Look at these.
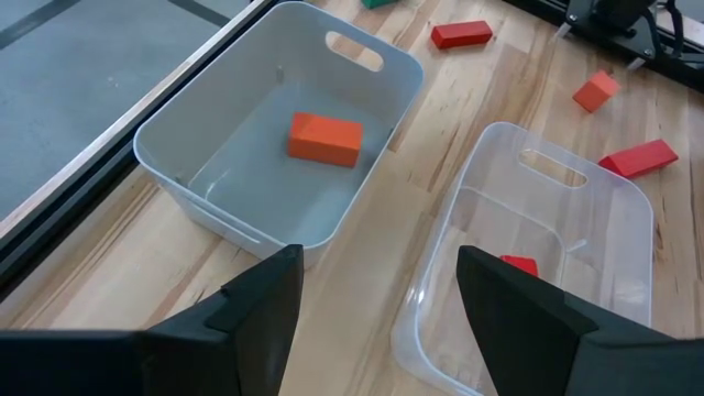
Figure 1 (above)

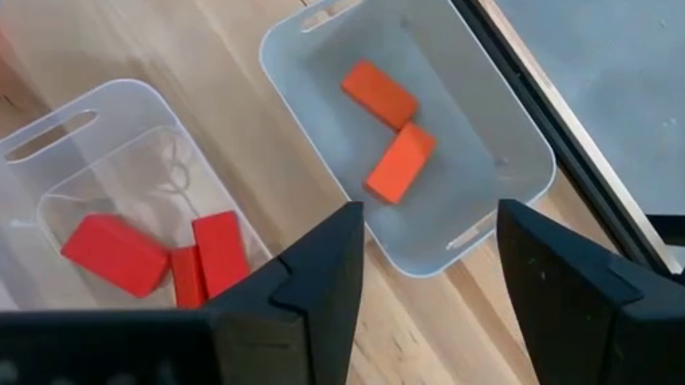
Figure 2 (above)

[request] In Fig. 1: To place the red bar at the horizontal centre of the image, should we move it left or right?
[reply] Left
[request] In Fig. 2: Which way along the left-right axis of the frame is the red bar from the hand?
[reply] Left
